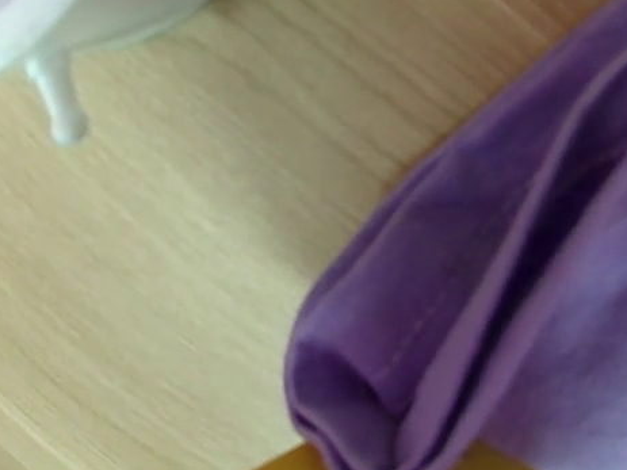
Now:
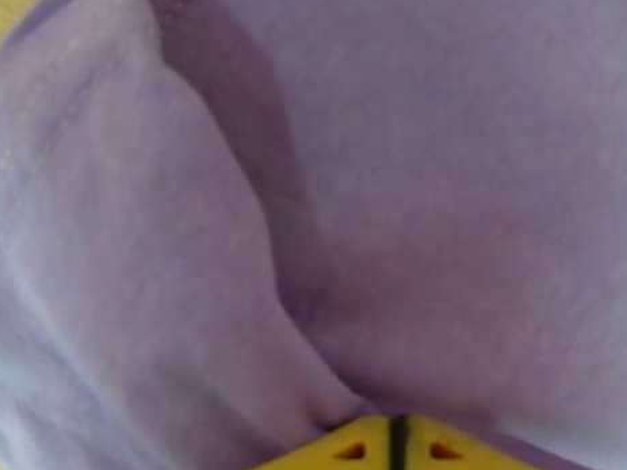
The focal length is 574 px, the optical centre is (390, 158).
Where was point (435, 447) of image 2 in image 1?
on the gripper
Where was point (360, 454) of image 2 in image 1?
on the gripper
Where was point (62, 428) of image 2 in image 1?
out of view
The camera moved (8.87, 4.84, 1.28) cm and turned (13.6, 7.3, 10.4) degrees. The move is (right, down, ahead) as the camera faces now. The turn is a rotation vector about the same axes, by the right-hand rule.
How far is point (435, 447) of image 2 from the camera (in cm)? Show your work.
Match in image 1: it moves with the camera, so can't triangulate
Depth by eye ≈ 7.9 cm
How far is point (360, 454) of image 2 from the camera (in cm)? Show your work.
Match in image 1: it moves with the camera, so can't triangulate
Depth by eye ≈ 7.8 cm
